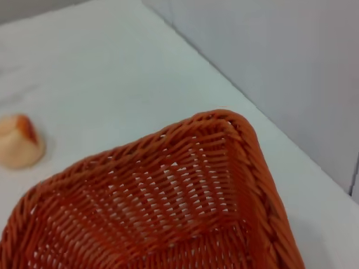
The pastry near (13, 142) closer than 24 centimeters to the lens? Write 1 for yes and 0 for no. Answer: 0
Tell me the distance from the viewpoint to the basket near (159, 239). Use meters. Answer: approx. 0.36 meters
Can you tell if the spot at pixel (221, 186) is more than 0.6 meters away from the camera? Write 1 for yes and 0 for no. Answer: 0
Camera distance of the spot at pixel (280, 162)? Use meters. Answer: approx. 0.43 meters
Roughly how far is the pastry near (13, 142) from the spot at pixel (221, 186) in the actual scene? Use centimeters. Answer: approx. 22 centimeters
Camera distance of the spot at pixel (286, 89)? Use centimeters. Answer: approx. 42 centimeters
